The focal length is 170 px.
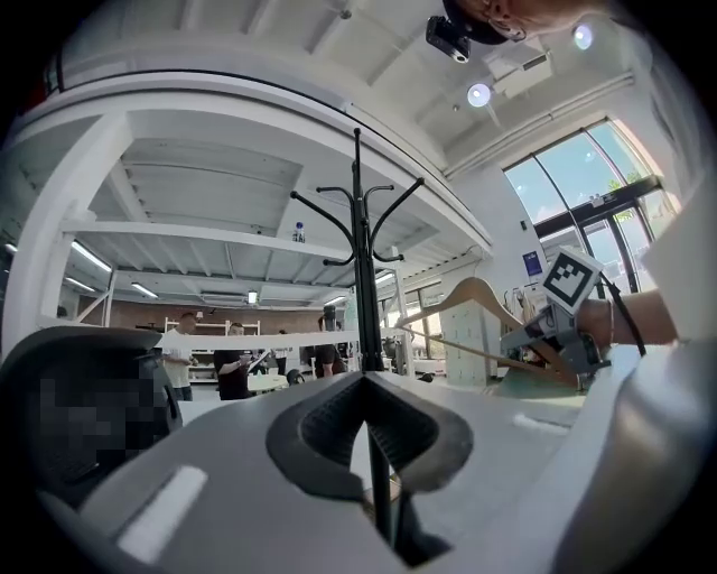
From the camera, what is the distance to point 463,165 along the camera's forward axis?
308.3 centimetres

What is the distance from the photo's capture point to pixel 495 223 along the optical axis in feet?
9.765

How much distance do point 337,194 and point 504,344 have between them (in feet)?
6.196

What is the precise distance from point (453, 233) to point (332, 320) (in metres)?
2.092

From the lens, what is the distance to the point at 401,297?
1059 mm

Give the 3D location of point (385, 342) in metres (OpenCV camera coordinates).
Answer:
(0.755, 1.657, 4.851)

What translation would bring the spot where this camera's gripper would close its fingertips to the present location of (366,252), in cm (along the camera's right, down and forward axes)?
(0.8, -14.1, 31.7)

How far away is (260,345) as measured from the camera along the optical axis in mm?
538

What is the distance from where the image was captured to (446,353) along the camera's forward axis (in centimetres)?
341.3

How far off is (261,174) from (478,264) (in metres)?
4.104

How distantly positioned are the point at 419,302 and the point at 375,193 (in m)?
4.068

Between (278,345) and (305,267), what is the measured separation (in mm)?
539

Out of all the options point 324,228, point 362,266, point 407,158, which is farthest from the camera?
point 324,228

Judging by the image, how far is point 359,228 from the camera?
0.450 meters

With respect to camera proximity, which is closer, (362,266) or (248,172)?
(362,266)

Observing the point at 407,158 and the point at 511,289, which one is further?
the point at 511,289

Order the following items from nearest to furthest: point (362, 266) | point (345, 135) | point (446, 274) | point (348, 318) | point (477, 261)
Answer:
point (362, 266) → point (348, 318) → point (345, 135) → point (477, 261) → point (446, 274)

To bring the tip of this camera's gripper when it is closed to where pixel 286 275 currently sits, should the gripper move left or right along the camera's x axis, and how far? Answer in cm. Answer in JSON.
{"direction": "left", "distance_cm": 51.7}

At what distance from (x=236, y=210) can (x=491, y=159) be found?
5.279 metres

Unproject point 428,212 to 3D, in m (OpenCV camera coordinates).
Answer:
(0.749, -0.822, 1.702)

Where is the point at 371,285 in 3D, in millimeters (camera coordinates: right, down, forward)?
(26, -4, 407)

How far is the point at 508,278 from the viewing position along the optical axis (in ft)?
9.151

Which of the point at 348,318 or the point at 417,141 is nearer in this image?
the point at 348,318

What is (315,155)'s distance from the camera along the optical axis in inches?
38.76

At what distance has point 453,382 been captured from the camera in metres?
3.171

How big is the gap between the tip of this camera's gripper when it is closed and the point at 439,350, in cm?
504.6

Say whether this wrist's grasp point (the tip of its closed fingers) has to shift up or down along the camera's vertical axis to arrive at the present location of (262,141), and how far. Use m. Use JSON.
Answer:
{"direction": "up", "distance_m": 0.989}
